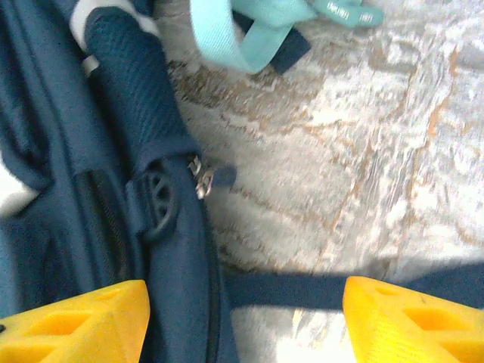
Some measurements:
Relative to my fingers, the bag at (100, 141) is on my left.
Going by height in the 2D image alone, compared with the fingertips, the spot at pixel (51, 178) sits higher.
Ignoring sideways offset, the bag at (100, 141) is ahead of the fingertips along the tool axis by 7.6 centimetres.
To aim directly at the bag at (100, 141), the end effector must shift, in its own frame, up.
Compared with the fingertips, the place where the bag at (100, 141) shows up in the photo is higher.
